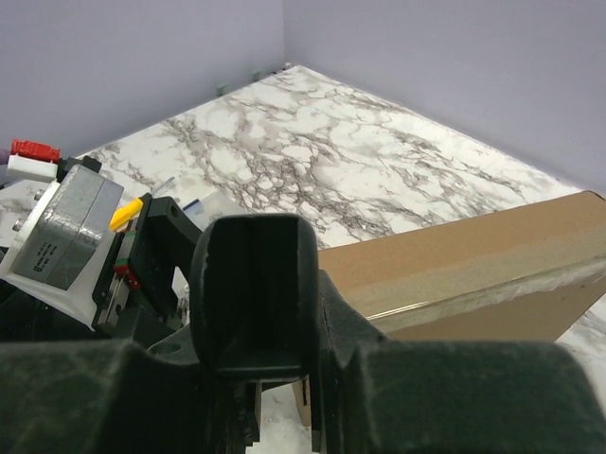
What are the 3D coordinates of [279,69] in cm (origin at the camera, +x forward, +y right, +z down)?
(92.5, -6.6, -40.1)

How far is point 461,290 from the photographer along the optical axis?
23.3 cm

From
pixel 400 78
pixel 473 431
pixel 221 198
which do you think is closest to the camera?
pixel 473 431

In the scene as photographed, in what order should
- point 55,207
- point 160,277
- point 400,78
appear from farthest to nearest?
point 400,78 > point 160,277 > point 55,207

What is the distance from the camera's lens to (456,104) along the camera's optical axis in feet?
2.195

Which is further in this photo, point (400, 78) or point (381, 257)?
point (400, 78)

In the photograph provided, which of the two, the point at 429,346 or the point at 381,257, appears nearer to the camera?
the point at 429,346

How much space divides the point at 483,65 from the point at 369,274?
52.9 centimetres

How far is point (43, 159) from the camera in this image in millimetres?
170

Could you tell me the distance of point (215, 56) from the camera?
797 millimetres

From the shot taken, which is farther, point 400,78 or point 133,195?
point 400,78

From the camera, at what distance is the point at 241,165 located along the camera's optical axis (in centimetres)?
62.2

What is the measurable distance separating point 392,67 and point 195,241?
629 mm

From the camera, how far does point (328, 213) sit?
54.0 cm

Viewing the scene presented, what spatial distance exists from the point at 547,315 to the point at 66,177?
13.28 inches

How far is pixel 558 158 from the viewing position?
59.0 centimetres

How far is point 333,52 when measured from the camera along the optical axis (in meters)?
0.816

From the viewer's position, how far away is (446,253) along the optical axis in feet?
0.824

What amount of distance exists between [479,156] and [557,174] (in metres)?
0.122

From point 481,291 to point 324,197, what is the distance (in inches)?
13.81

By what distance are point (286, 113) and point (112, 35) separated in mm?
333

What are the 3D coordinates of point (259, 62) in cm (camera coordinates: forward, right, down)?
(88.9, -11.1, -40.2)

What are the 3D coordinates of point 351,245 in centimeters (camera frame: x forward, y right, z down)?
(25.7, 3.2, 1.1)
